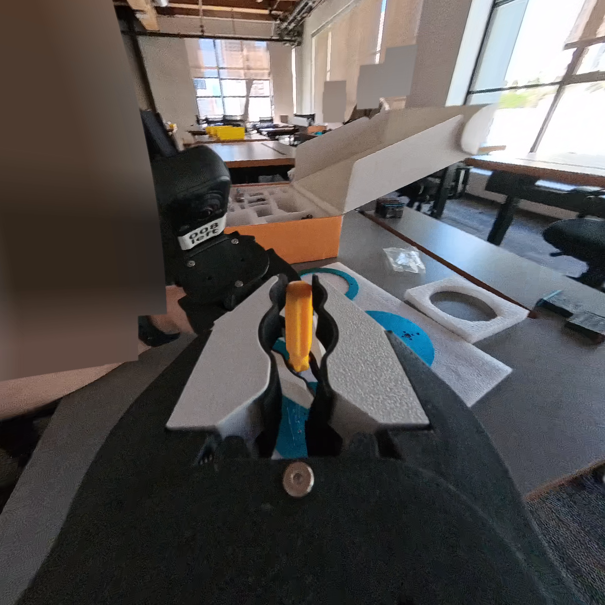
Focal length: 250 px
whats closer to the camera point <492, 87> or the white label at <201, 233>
the white label at <201, 233>
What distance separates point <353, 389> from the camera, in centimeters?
7 cm
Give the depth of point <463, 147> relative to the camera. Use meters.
0.47 m
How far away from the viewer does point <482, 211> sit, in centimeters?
307 cm
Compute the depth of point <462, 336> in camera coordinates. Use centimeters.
32 cm
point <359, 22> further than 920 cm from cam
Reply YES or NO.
NO
